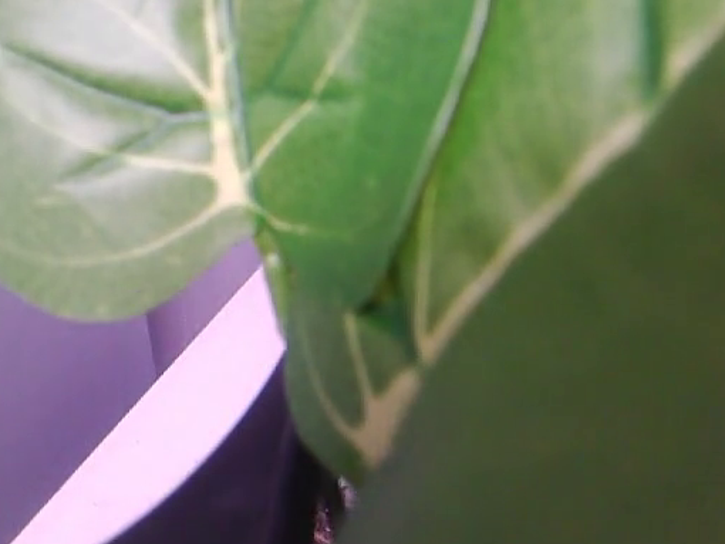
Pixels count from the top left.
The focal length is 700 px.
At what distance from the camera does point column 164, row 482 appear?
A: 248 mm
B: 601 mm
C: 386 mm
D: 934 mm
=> B: 601 mm
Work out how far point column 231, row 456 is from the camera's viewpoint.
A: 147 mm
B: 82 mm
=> B: 82 mm
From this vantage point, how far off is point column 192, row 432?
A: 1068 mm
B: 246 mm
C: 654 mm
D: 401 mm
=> C: 654 mm
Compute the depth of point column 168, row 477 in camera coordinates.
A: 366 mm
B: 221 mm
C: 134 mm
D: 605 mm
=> D: 605 mm
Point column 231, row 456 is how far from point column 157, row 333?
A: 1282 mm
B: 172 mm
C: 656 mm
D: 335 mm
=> A: 1282 mm
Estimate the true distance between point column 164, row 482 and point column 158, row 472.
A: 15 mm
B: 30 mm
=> A: 15 mm
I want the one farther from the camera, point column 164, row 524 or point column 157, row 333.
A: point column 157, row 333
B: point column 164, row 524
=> A: point column 157, row 333
